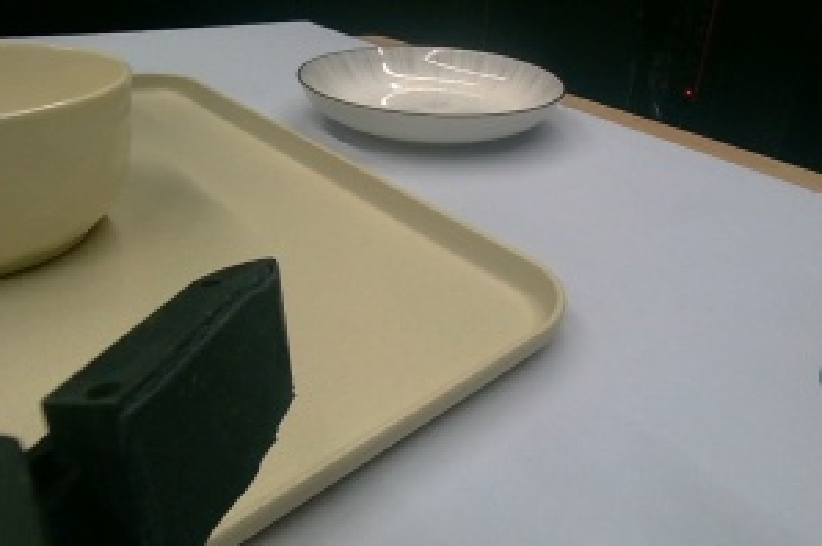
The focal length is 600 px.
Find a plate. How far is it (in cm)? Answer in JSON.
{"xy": [428, 86], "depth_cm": 46.2}
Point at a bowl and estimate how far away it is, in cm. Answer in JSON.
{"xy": [1, 147], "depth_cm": 18.3}
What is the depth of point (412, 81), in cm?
46.6
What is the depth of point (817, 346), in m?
0.225
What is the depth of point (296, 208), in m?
0.281
